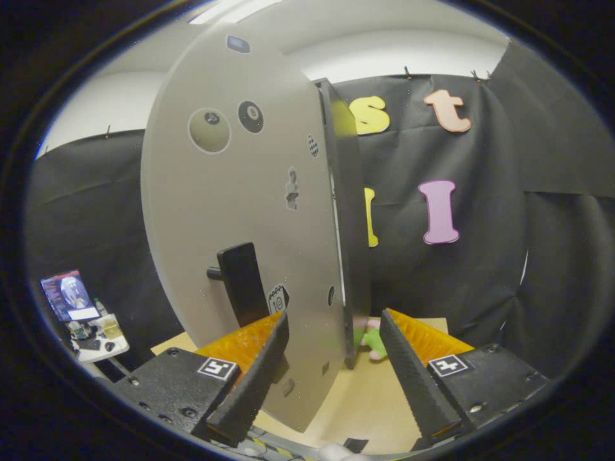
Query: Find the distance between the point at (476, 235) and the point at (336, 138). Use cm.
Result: 77.1 centimeters
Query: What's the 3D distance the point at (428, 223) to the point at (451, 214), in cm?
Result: 11.7 centimeters
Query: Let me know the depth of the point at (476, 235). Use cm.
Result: 67.3 centimeters
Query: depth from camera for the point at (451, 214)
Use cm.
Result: 71.6 centimeters
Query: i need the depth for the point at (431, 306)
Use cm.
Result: 81.8 centimeters
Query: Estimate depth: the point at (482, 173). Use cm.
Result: 60.6 centimeters
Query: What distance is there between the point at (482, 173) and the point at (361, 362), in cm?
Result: 100.0 centimeters
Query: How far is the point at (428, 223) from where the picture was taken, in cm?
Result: 78.1 centimeters
